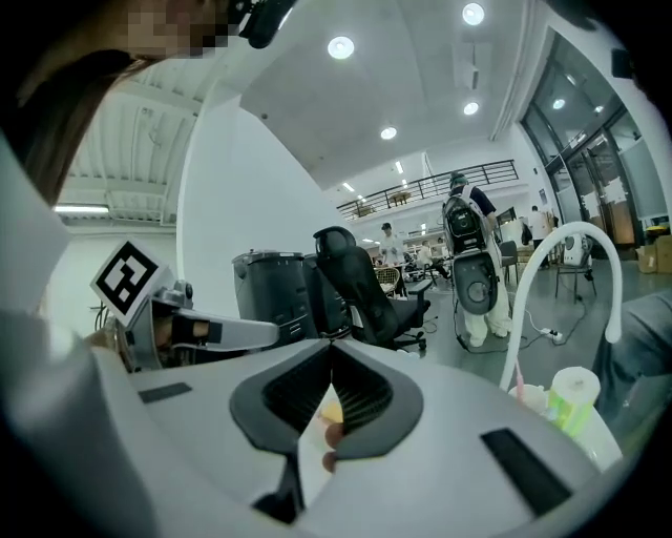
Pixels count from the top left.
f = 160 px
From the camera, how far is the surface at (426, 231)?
5.291 meters.
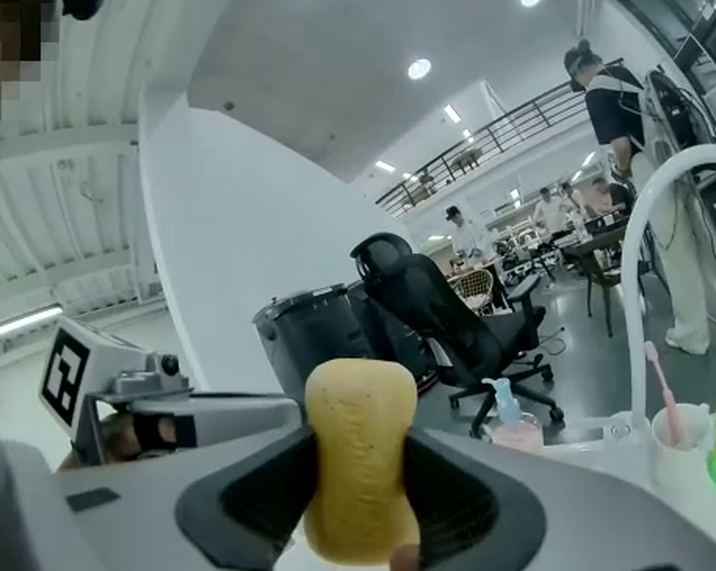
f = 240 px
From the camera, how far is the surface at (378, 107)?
5.053 meters.
